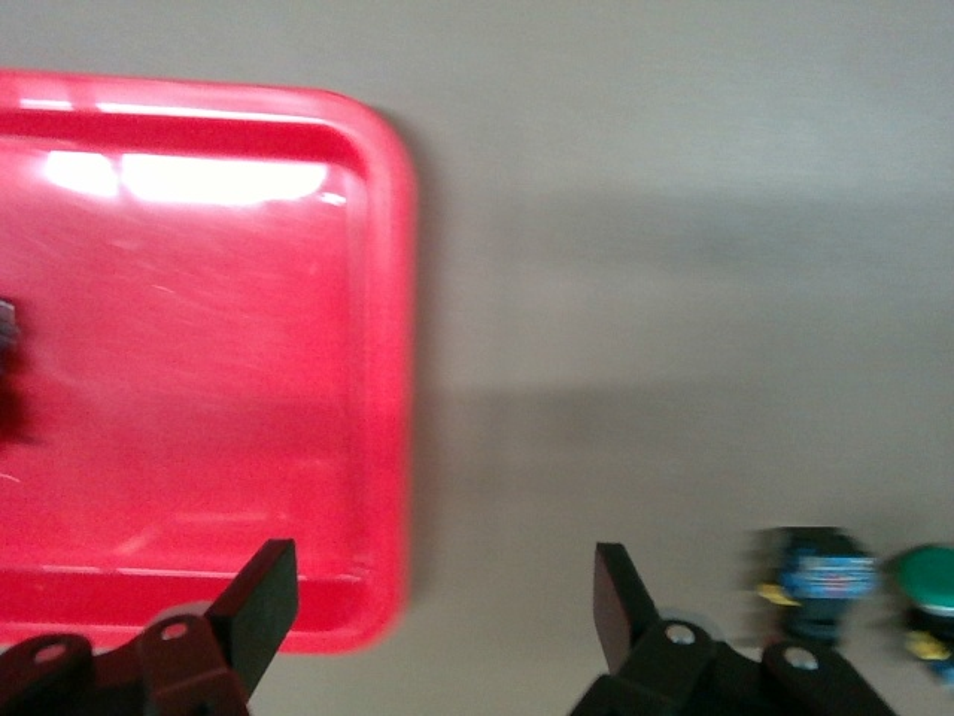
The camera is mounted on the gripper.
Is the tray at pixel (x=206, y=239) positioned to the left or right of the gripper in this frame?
Looks like left.

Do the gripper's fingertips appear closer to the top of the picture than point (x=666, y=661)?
Yes.

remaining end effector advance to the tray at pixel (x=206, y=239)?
The tray at pixel (x=206, y=239) is 10.7 centimetres ahead.

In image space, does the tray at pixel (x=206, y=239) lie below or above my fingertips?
The tray at pixel (x=206, y=239) appears above the fingertips in the photo.

